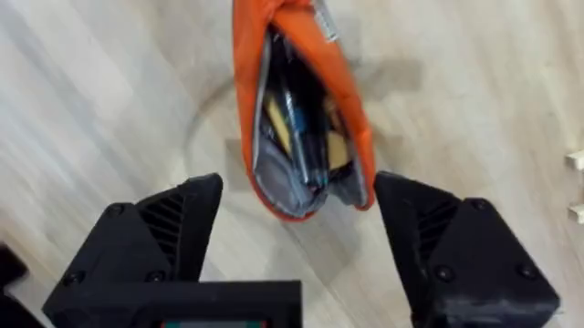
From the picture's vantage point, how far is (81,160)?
35.3cm

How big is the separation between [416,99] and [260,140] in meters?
0.17

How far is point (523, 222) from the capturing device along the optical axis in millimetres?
396

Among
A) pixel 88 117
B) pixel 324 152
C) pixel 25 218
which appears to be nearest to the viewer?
pixel 324 152

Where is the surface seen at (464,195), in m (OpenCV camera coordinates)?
(0.194, 0.042, 0.382)

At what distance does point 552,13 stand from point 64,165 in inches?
20.62

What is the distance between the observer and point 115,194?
0.36 meters

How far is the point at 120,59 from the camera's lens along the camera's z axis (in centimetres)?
32.6

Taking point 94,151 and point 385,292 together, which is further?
point 385,292

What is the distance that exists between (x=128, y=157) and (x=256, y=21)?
0.21m

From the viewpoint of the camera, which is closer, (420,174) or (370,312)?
(420,174)

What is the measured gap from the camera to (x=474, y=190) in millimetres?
382

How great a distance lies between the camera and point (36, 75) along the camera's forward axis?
0.33 m

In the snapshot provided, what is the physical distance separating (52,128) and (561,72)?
1.742 feet

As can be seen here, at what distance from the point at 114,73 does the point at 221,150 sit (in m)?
0.13

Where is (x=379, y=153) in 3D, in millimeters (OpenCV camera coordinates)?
(91, -6, 364)

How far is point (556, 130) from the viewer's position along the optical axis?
0.37 meters

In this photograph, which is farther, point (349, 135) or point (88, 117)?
point (88, 117)

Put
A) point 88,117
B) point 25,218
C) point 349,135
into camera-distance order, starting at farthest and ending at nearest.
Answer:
point 25,218 → point 88,117 → point 349,135

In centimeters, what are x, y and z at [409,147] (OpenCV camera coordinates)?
(12.4, -1.3, 36.3)

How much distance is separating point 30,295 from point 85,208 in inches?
5.43

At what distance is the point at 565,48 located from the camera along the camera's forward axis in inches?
13.44

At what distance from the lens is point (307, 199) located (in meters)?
0.32
